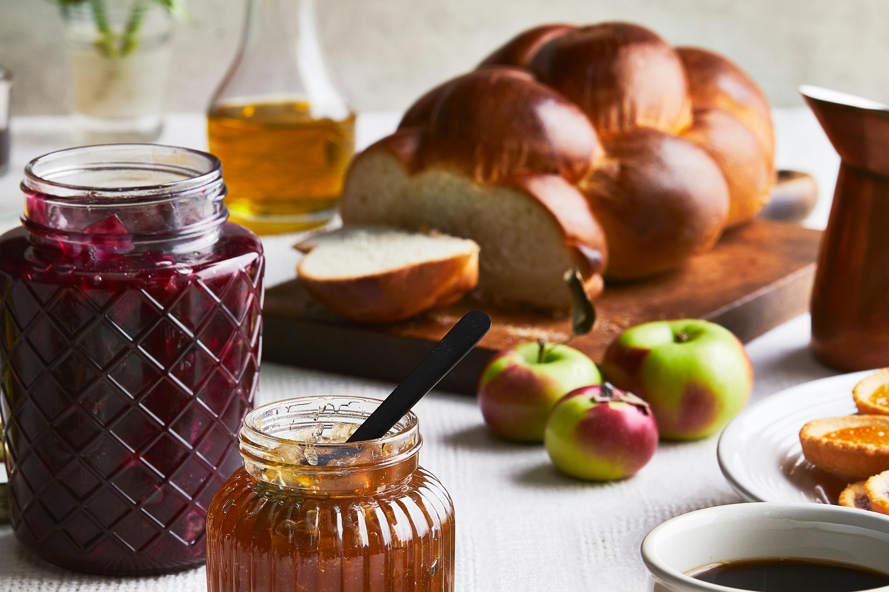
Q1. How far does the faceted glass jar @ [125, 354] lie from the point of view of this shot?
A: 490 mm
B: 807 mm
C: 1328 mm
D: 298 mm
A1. B

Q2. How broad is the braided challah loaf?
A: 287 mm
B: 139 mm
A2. B

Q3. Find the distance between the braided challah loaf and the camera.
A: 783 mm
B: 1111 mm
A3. B

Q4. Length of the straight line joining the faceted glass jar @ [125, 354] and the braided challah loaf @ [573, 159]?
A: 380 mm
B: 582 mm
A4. A

